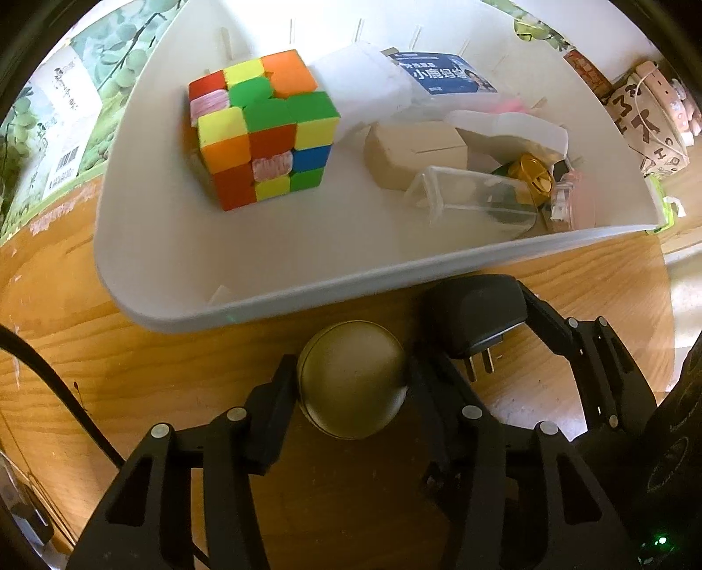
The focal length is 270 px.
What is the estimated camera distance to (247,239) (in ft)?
0.418

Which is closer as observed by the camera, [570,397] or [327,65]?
[327,65]

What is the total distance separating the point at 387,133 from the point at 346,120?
0.91 inches

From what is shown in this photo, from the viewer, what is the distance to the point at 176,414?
111 mm

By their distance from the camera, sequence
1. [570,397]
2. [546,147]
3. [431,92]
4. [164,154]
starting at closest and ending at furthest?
[164,154] < [546,147] < [431,92] < [570,397]

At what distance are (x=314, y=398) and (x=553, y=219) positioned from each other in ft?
0.504

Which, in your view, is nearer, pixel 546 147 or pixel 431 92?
pixel 546 147

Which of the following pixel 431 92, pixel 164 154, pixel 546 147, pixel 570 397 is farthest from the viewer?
pixel 570 397

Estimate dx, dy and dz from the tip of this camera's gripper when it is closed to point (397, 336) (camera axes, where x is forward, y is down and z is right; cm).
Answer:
(0.7, -1.2, 2.4)

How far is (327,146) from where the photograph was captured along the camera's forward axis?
4.17 inches

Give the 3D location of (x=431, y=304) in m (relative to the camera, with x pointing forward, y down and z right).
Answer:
(0.127, 0.006, 0.039)

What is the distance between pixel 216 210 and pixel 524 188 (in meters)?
0.166

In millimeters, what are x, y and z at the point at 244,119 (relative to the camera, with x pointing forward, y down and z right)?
(78, -64, -40)

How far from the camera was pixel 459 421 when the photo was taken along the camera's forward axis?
73mm

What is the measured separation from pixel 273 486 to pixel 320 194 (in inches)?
6.34

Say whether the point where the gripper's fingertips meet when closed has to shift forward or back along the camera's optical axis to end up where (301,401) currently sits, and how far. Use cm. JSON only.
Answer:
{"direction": "back", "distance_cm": 2.1}

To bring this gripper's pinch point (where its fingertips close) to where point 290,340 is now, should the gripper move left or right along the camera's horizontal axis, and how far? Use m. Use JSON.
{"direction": "left", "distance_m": 0.030}

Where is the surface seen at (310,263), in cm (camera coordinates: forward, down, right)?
(13.2, -1.5, -2.0)

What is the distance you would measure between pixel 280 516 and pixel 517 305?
17.6 cm

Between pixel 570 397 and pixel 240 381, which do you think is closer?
pixel 240 381

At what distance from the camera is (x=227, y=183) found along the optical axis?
0.102 m

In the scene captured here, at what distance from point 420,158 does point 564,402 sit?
209mm

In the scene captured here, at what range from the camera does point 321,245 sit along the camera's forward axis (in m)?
0.135

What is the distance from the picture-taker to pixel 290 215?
13.5cm

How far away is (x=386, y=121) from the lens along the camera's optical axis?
0.129 m

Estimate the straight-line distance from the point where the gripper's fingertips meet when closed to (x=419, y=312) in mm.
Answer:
45

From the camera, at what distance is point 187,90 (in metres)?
0.081
